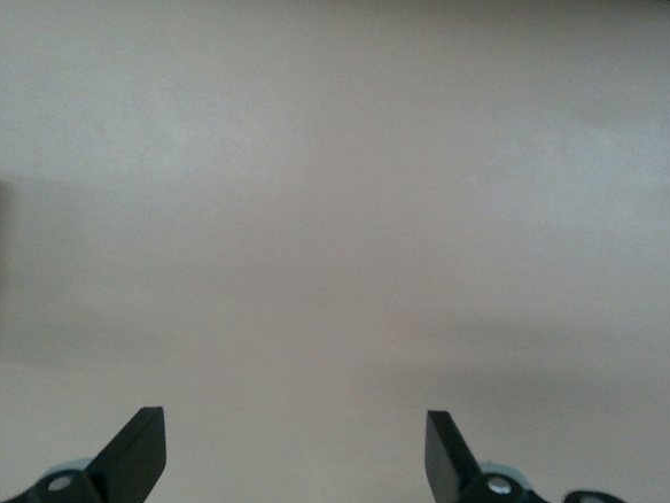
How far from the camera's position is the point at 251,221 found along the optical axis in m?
0.570

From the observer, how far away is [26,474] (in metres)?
0.605

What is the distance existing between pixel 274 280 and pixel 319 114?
21.9cm

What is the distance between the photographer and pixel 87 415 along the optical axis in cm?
59.6

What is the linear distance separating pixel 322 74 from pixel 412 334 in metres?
0.351

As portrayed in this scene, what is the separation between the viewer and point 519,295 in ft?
1.895

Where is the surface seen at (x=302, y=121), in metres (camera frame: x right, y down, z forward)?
(-0.041, -0.163, 0.559)

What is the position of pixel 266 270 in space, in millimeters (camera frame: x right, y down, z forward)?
(-89, 25, 576)

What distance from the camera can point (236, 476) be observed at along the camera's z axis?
1.979 ft

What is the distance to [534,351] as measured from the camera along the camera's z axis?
1.917ft

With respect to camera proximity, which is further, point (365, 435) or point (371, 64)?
point (365, 435)

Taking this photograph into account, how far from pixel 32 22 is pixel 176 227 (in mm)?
309

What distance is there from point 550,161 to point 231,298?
443 millimetres

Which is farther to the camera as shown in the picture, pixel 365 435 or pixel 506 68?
pixel 365 435

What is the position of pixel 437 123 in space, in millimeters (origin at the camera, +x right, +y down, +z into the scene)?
(128, -160, 559)

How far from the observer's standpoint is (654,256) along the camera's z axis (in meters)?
0.572

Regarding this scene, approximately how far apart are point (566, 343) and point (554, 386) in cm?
5.9

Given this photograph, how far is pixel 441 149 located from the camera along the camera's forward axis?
0.561 metres

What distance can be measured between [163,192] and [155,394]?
27.2 centimetres

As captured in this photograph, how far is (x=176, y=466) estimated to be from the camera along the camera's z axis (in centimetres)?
60.2
